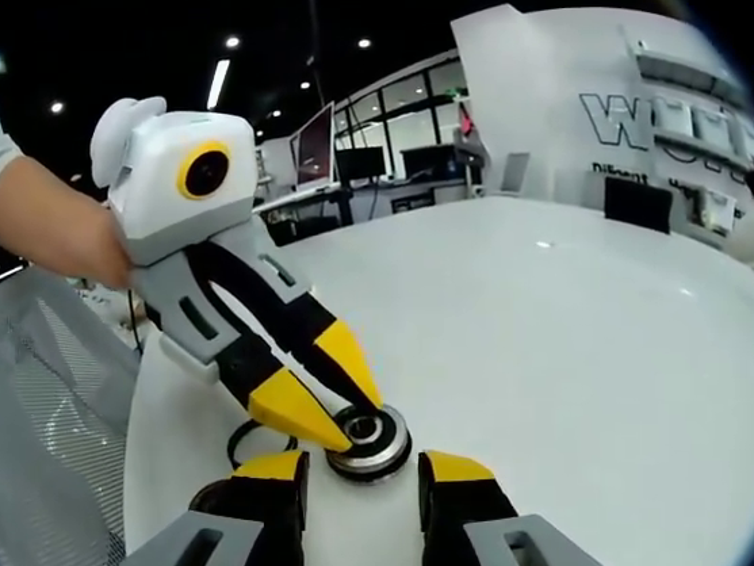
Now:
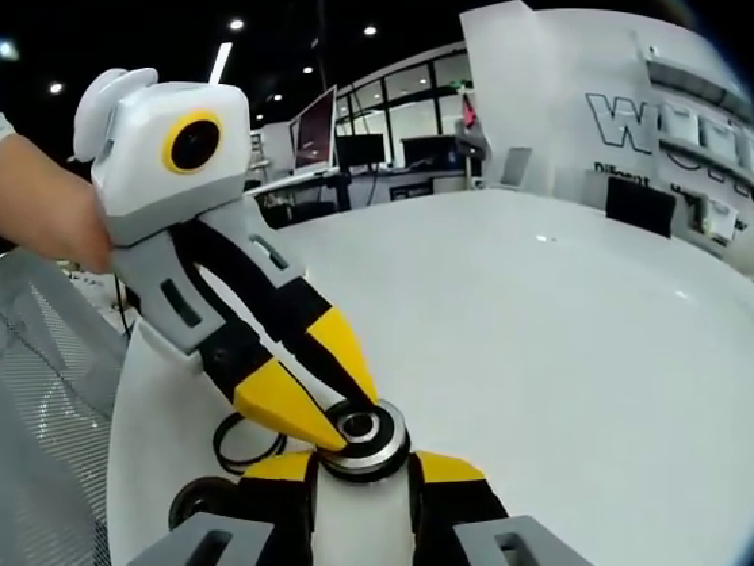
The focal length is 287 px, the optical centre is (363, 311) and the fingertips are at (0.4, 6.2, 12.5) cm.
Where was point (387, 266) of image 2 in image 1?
[390, 278]
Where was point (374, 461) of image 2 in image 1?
[377, 460]
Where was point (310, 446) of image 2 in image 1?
[316, 447]
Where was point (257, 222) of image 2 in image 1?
[266, 242]
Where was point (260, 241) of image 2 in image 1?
[269, 260]
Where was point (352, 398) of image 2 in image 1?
[358, 404]
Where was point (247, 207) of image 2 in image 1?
[256, 228]
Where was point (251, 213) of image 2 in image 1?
[260, 233]
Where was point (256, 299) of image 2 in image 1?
[267, 314]
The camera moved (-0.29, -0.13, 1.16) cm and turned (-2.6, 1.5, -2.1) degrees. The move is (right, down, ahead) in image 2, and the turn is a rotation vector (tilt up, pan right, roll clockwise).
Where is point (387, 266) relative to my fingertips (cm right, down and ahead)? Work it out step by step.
Same point in image 1: (390, 278)
Lens distortion: small
Corrected for the turn = (390, 278) rotated by (2.6, -1.5, 2.1) degrees = (384, 266)
Parallax in x = 384 - 387 = -3 px, too small to triangulate
Estimated depth ≈ 34.3 cm
Right of the camera = (x - centre x) · depth / focal length = (387 - 363) · 34.3 / 287 = 2.9 cm
Down from the camera = (y - centre y) · depth / focal length = (266 - 311) · 34.3 / 287 = -5.4 cm
Offset = (right, down, depth) - fingertips = (2.9, -5.4, 34.3) - (0.4, 6.2, 12.5) = (2.5, -11.6, 21.8) cm
Between the fingers? no
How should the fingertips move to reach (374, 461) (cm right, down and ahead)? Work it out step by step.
Same point in image 1: (377, 460)
Lens distortion: noticeable, but triangulation still works here
Corrected for the turn = (377, 460) rotated by (2.6, -1.5, 2.1) degrees = (364, 444)
Parallax in y = 444 - 461 = -17 px
Pixels from centre = 444 - 311 = 133 px
Depth = (focal length · move down - pixels from centre · move ahead) / parallax = (287 · (-0.13) - 133 · 1.16) / (-17) = (-37.31 - 154.28) / (-17) = -191.59 / (-17) = 11.3 cm
Right of the camera ≈ 0.5 cm
Down from the camera ≈ 6.6 cm
Offset = (right, down, depth) - fingertips = (0.5, 6.6, 11.3) - (0.4, 6.2, 12.5) = (0.1, 0.4, -1.2) cm
Between the fingers? yes
